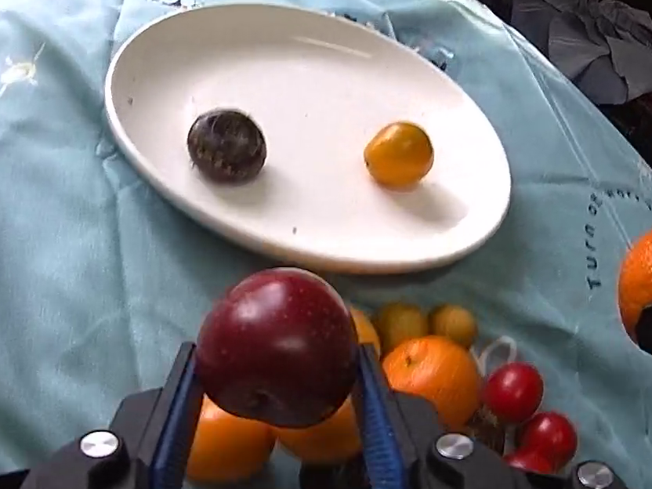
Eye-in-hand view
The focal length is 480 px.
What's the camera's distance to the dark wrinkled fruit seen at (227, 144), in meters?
The depth is 0.244 m.
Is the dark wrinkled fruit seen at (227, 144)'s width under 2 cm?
nope
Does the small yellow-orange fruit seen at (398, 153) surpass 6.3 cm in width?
nope
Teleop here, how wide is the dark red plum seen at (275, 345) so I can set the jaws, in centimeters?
Something like 3.7 cm.
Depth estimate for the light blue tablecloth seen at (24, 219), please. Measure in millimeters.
Somewhere near 208 mm.
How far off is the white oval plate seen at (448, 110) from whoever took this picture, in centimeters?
Looks like 33.5 cm.
